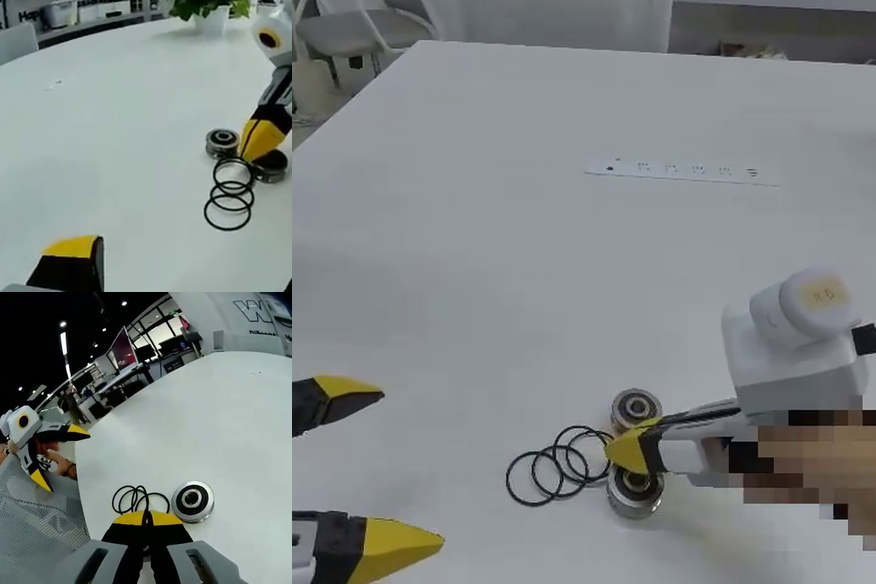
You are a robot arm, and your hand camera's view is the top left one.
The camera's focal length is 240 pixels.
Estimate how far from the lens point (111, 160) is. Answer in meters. 0.302 meters
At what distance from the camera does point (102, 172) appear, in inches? 11.4 inches
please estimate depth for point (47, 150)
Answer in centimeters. 34.0 centimeters
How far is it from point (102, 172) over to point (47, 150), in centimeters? 11.0 centimeters
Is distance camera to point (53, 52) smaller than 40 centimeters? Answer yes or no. No
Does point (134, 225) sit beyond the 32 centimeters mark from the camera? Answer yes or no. No
